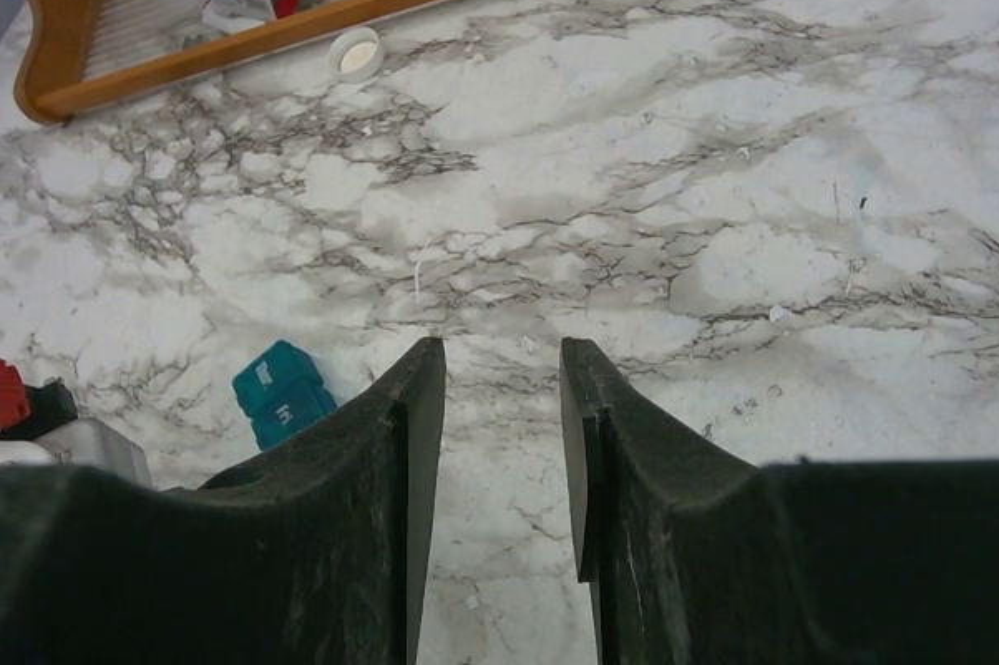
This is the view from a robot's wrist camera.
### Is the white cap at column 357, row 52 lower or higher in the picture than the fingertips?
higher

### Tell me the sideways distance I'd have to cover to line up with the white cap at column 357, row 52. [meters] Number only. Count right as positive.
-0.112

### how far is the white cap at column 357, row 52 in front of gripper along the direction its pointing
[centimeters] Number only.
33.3

